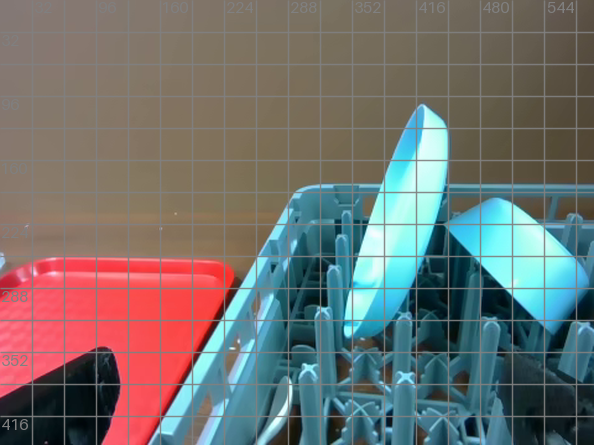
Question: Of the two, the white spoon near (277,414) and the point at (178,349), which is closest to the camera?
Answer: The white spoon near (277,414).

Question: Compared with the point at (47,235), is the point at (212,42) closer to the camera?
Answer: Yes.

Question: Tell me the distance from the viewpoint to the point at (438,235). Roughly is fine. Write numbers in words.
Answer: Forty-two centimetres.

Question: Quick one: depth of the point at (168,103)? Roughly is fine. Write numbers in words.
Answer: Sixty centimetres.

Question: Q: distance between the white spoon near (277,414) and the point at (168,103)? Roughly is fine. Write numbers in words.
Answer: Forty-eight centimetres.

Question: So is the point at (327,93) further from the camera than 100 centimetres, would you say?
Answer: No.

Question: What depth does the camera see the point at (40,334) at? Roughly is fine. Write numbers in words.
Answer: Forty-two centimetres.

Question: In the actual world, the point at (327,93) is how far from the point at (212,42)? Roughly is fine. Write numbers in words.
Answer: Seventeen centimetres.

